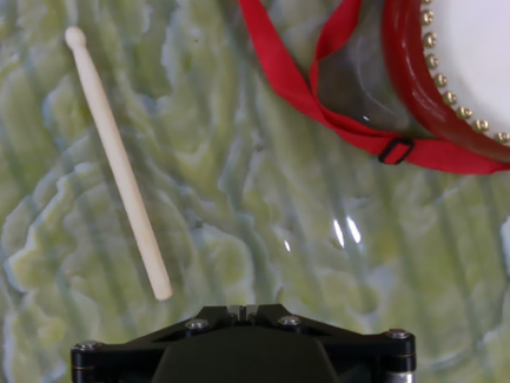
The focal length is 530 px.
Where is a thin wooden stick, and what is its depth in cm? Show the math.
Location: (120, 166)
Edge pixels: (72, 28), (166, 298)
Apparent size = sqrt((166 - 72)^2 + (298 - 28)^2) = 286 px
Physical size ≈ 22.8 cm
Depth = focal length * physical size / apparent size = 530 * 22.8 / 286 = 42.3 cm
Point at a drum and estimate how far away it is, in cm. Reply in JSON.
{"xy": [499, 40], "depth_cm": 31.6}
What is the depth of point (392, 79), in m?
0.39
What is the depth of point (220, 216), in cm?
44.5
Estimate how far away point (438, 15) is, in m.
0.32
